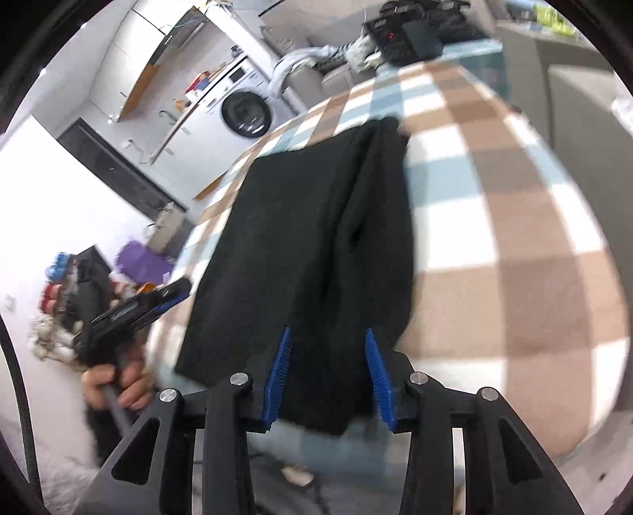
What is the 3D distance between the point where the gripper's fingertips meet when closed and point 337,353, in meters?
0.01

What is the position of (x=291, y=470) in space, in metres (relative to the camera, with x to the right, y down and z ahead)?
(-0.022, 0.128, 0.119)

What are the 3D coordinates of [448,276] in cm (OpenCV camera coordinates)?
(7.6, 0.2, 13.8)

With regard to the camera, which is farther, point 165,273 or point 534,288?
point 165,273

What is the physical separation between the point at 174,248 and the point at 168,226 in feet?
0.56

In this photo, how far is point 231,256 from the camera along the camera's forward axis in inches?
10.35

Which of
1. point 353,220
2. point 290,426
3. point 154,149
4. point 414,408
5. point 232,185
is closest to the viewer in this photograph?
point 414,408

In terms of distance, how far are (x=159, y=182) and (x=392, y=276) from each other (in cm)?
318.7

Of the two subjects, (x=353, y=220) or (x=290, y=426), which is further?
(x=353, y=220)

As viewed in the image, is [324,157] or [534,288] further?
[324,157]

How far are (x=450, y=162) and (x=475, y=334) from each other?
15.6cm

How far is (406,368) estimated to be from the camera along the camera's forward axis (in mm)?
83

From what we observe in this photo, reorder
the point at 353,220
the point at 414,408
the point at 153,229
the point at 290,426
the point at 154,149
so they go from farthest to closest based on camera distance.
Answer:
the point at 154,149, the point at 153,229, the point at 353,220, the point at 290,426, the point at 414,408

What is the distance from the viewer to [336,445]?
4.54 inches

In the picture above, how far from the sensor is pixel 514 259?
11.4 cm

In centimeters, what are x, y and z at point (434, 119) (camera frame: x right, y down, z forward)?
(13.2, -18.7, 23.0)

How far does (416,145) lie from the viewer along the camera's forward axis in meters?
0.22

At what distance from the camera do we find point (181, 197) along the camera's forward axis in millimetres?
2567

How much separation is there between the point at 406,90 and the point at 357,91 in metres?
0.16

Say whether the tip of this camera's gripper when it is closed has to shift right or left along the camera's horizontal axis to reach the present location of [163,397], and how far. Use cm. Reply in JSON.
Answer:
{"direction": "left", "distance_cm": 5.6}

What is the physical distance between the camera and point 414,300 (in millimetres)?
143

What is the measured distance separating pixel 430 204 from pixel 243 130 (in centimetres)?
208.3

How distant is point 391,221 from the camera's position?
0.17 meters

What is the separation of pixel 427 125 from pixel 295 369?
286mm

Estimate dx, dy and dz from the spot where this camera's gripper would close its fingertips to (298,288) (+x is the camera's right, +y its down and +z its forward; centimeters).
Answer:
(-2.0, -2.5, 4.3)

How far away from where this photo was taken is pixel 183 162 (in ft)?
7.16

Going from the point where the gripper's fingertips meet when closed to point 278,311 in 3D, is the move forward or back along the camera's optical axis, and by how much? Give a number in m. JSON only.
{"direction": "forward", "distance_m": 0.048}
